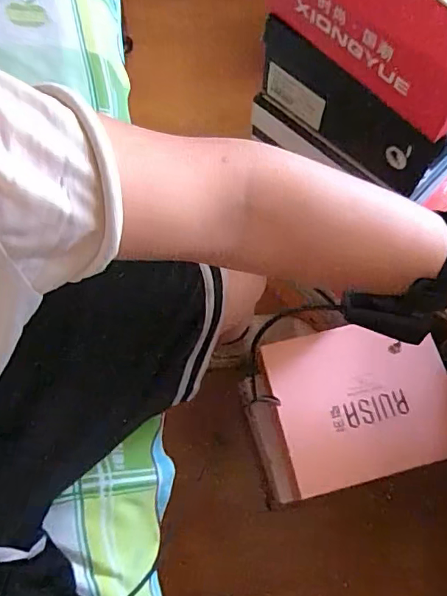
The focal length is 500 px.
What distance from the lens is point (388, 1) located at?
0.375 metres

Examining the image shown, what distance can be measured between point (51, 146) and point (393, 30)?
0.301 metres

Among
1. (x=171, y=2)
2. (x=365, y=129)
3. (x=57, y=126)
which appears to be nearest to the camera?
(x=57, y=126)

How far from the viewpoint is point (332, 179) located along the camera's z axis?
0.309 meters

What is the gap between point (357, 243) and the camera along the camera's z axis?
0.314 meters

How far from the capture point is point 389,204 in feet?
1.055

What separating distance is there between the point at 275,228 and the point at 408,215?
98 mm

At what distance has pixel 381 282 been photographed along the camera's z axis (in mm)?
334

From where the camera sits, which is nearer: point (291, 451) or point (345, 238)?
point (345, 238)

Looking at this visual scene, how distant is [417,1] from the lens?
1.160ft

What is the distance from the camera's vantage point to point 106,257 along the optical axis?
26.9 centimetres

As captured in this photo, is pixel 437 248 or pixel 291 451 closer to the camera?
pixel 437 248

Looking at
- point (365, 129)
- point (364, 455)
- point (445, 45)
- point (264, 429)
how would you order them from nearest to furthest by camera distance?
point (445, 45) < point (365, 129) < point (364, 455) < point (264, 429)

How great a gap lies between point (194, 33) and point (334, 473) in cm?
132.9

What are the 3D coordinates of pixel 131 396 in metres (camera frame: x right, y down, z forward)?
(-0.095, 0.102, 0.541)

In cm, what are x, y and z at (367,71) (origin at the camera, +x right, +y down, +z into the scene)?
(13.3, -20.9, 44.9)

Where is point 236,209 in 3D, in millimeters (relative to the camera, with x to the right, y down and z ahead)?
(8, -51, 287)

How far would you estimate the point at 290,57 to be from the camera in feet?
1.708

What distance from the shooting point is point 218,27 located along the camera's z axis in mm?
1492

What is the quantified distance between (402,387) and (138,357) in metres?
0.502

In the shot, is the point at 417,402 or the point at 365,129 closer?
the point at 365,129

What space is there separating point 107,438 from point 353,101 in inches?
17.09

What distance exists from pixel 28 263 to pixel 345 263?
0.607ft
